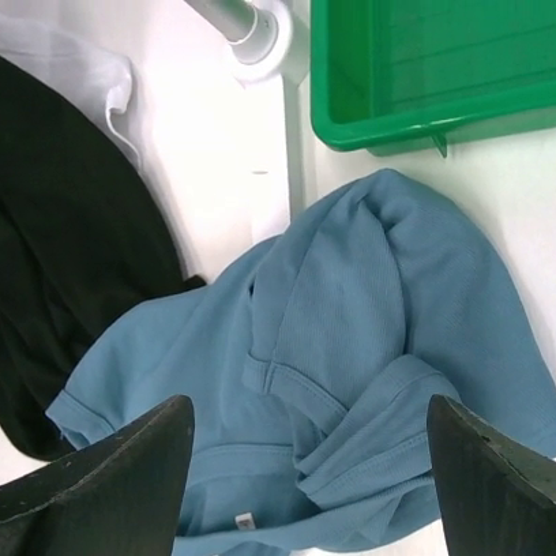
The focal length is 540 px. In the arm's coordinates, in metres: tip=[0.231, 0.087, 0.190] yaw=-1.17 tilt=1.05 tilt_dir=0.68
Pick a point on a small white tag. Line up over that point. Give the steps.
Small white tag: pixel (245, 523)
Spot straight below the gripper: (443, 398)
Error right in the picture ≈ -0.115 m
Error up in the picture ≈ -0.077 m
Picture right, in the arm's axes = (cos(yaw), sin(yaw)) = (cos(-1.17), sin(-1.17)) = (0.390, -0.921)
Picture up, in the arm's axes = (-sin(yaw), cos(yaw)) = (0.921, 0.390)
Move = error right * picture right + error up * picture up = -0.115 * (0.390, -0.921) + (-0.077) * (0.921, 0.390) = (-0.116, 0.076) m
Goal = tip + move = (0.231, 0.087) + (-0.116, 0.076) = (0.115, 0.163) m
Distance to move = sqrt((-0.116)^2 + 0.076^2) = 0.139 m
Lined up to begin with (within 0.02 m)? 0.139 >= 0.02, so no
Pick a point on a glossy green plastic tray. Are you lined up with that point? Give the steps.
Glossy green plastic tray: pixel (409, 74)
Spot straight below the gripper: (443, 398)
Error right in the picture ≈ -0.015 m
Error up in the picture ≈ 0.200 m
Picture right, in the arm's axes = (cos(yaw), sin(yaw)) = (cos(-1.17), sin(-1.17)) = (0.390, -0.921)
Picture up, in the arm's axes = (-sin(yaw), cos(yaw)) = (0.921, 0.390)
Move = error right * picture right + error up * picture up = -0.015 * (0.390, -0.921) + 0.200 * (0.921, 0.390) = (0.178, 0.092) m
Goal = tip + move = (0.231, 0.087) + (0.178, 0.092) = (0.409, 0.179) m
Distance to move = sqrt(0.178^2 + 0.092^2) = 0.200 m
Lined up (within 0.02 m)? 0.200 >= 0.02, so no
